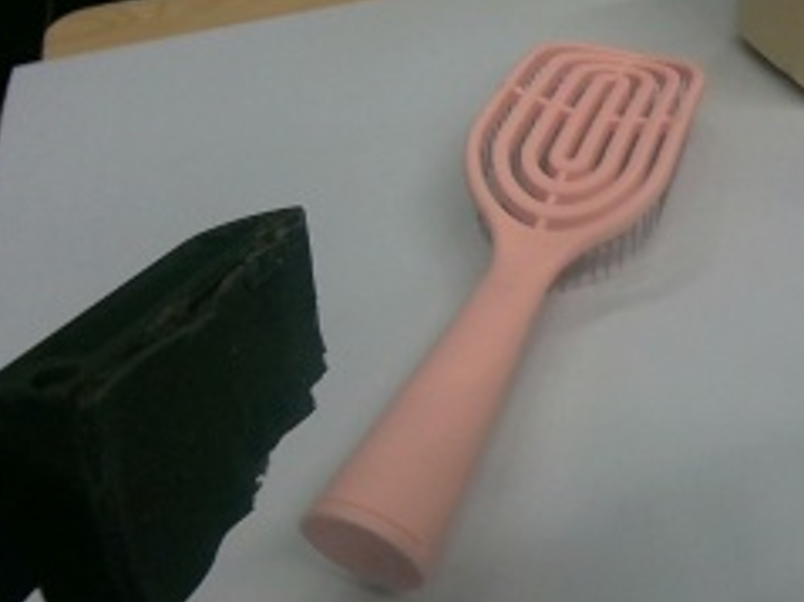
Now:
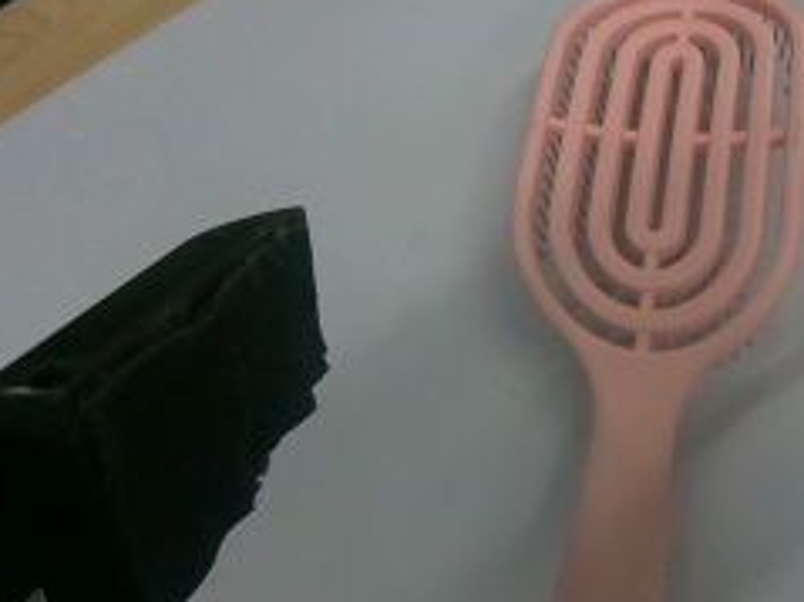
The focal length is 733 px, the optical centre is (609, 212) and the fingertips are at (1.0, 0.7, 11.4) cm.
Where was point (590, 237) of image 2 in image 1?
[522, 158]
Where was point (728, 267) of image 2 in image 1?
[611, 187]
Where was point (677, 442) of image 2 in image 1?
[546, 298]
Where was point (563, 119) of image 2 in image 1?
[524, 89]
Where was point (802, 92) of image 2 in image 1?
[690, 102]
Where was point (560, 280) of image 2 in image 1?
[492, 180]
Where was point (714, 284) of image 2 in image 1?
[599, 194]
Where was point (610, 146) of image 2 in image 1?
[552, 111]
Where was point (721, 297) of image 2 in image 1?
[604, 200]
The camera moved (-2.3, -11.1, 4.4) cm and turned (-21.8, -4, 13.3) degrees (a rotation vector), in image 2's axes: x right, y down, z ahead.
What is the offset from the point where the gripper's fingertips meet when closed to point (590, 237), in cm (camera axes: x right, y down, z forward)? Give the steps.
In image 1: (522, 158)
Lens distortion: small
Without the rotation = (522, 158) rotated by (21.8, 4, -13.3) degrees = (522, -123)
Parallax in y = -123 - 237 = -360 px
Pixels from centre = -123 - 212 = -335 px
Depth = (focal length * move down - pixels from centre * move ahead) / parallax = (733 * (-11.1) - (-335) * 4.4) / (-360) = (-8136.3 - (-1474)) / (-360) = -6662.3 / (-360) = 18.5 cm
Right of the camera = (x - centre x) * depth / focal length = (590 - 609) * 18.5 / 733 = -0.5 cm
Down from the camera = (y - centre y) * depth / focal length = (237 - 212) * 18.5 / 733 = 0.6 cm
Offset = (right, down, depth) - fingertips = (-0.5, 0.6, 18.5) - (1.0, 0.7, 11.4) = (-1.5, -0.1, 7.1) cm
Would closing now pinch that exact spot? no
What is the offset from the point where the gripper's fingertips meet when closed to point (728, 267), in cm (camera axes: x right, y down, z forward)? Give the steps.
In image 1: (611, 187)
Lens distortion: small
Without the rotation = (611, 187) rotated by (21.8, 4, -13.3) degrees = (624, -114)
Parallax in y = -114 - 267 = -381 px
Pixels from centre = -114 - 212 = -326 px
Depth = (focal length * move down - pixels from centre * move ahead) / parallax = (733 * (-11.1) - (-326) * 4.4) / (-381) = (-8136.3 - (-1434.4)) / (-381) = -6701.9 / (-381) = 17.6 cm
Right of the camera = (x - centre x) * depth / focal length = (728 - 609) * 17.6 / 733 = 2.9 cm
Down from the camera = (y - centre y) * depth / focal length = (267 - 212) * 17.6 / 733 = 1.3 cm
Offset = (right, down, depth) - fingertips = (2.9, 1.3, 17.6) - (1.0, 0.7, 11.4) = (1.9, 0.6, 6.2) cm
Would closing now pinch that exact spot? no
